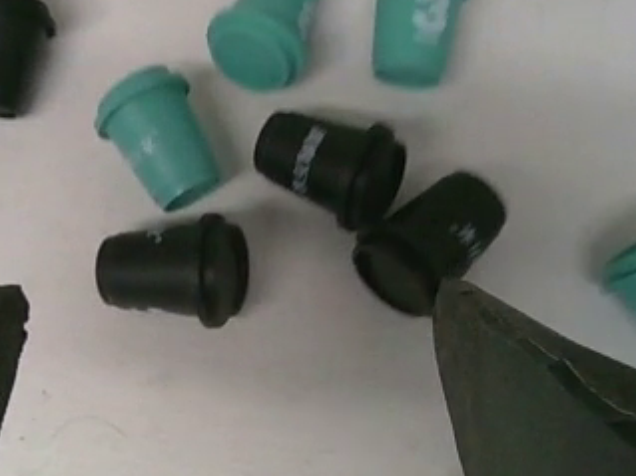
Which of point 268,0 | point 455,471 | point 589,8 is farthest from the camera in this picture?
point 589,8

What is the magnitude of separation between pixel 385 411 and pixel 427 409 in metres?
0.013

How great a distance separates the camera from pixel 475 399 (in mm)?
130

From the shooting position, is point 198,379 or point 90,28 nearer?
point 198,379

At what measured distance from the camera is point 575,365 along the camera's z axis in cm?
10.4

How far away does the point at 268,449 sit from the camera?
24.9 centimetres

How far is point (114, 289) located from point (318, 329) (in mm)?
67

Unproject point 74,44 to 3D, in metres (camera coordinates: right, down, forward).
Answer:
(-0.096, -0.076, 0.297)

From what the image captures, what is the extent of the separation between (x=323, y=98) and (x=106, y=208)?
88 millimetres

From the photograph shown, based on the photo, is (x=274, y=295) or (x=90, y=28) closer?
(x=274, y=295)

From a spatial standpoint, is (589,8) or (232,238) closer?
(232,238)

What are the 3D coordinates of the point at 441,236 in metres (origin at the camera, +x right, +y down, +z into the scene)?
(0.036, -0.001, 0.239)

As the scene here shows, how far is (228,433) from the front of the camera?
9.86 inches

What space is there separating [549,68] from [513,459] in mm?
204

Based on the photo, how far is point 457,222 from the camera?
0.242m

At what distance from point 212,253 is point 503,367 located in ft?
0.451

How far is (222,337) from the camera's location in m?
0.260

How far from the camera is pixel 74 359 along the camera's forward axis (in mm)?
259

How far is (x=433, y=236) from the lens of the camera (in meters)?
0.238

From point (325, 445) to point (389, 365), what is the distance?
32mm

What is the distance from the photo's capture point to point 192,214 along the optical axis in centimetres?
27.3

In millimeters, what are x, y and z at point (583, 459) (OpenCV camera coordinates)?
(29, 24, 91)

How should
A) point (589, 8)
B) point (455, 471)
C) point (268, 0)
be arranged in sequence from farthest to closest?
1. point (589, 8)
2. point (268, 0)
3. point (455, 471)
